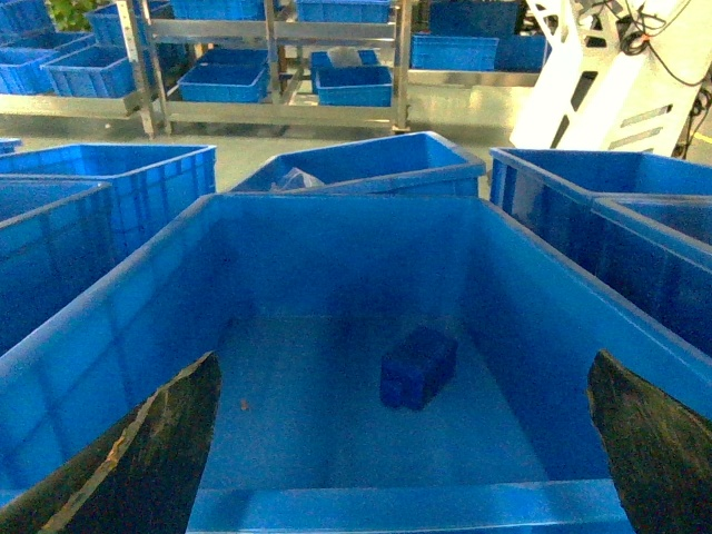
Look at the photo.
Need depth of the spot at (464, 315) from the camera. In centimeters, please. 54.4 cm
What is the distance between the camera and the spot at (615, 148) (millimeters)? 1500 mm
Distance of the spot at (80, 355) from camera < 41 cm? Yep
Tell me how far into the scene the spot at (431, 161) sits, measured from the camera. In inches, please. 35.1 in
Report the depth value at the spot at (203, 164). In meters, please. 0.918 m
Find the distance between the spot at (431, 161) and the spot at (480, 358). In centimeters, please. 51.6 cm
